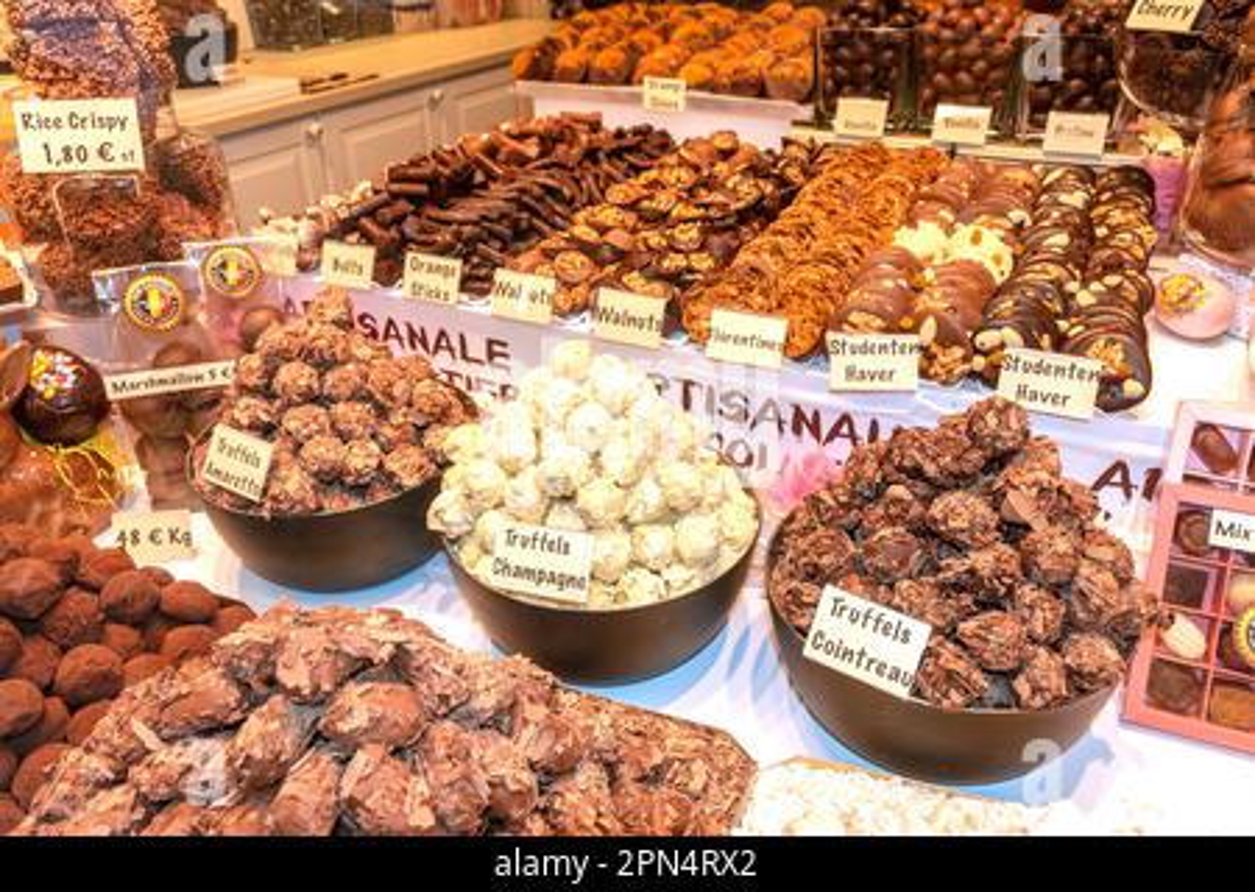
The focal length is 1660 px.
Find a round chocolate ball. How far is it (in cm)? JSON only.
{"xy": [62, 397], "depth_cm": 126.7}
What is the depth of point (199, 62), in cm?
225.7
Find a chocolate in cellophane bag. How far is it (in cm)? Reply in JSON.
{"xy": [163, 369], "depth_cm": 130.7}
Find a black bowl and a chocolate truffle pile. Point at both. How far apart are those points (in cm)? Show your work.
Black bowl: at (930, 723), depth: about 97.7 cm
Chocolate truffle pile: at (380, 745), depth: about 86.3 cm
Gap in the image plane: about 30.7 cm
Depth gap = 97.7 - 86.3 = 11.4 cm
Straight-line distance = sqrt(gap in the image plane^2 + depth gap^2) = sqrt(30.7^2 + 11.4^2) = 32.7 cm
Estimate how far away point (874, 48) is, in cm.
173.8
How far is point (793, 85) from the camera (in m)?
1.844
